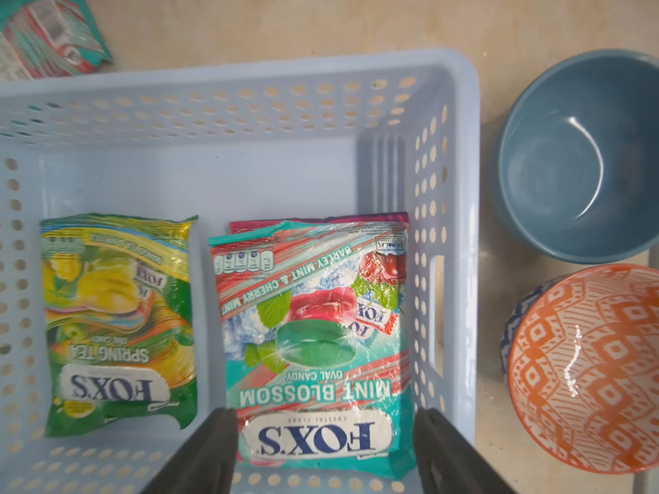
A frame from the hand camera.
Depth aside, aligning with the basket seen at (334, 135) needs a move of 1.3 centimeters right and 6.6 centimeters up.
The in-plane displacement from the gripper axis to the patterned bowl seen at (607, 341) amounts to 20.6 centimeters right and 5.3 centimeters down.
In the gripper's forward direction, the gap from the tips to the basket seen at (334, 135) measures 16.3 centimeters.
